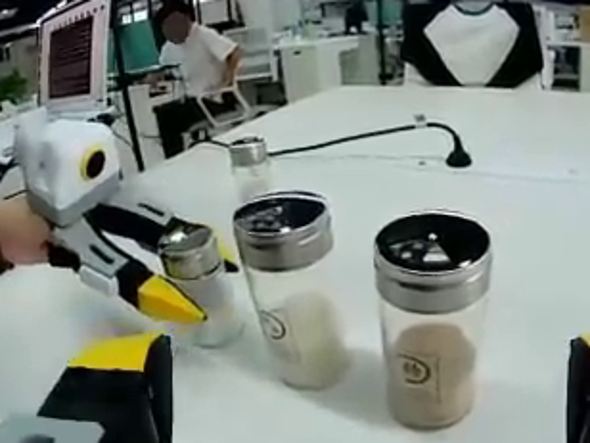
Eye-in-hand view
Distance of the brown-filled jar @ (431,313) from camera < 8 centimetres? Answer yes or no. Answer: No
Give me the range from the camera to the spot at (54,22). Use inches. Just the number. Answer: 29.4
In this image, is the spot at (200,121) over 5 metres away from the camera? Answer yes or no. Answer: No
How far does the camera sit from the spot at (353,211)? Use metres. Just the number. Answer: 0.466
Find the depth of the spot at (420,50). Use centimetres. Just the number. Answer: 117.0
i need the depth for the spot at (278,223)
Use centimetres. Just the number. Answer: 20.9
